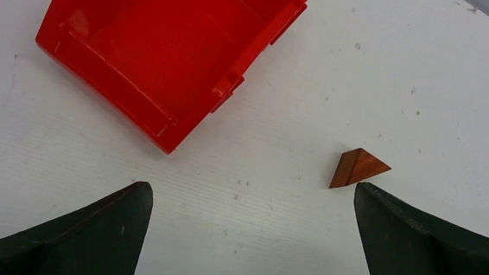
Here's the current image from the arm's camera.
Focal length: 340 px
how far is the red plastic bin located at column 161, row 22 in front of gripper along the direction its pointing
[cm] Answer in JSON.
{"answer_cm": 19.7}
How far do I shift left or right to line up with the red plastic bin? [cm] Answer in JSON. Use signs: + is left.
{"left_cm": 8.3}
